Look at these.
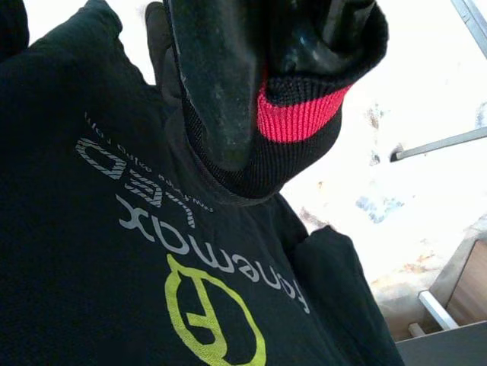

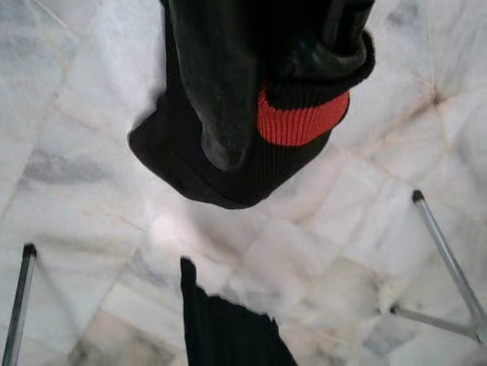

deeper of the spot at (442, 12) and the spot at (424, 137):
The spot at (424, 137).
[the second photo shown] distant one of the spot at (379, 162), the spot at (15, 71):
The spot at (379, 162).
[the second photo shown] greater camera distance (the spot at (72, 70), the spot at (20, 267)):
The spot at (20, 267).
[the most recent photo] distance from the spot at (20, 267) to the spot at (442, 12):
124 centimetres.
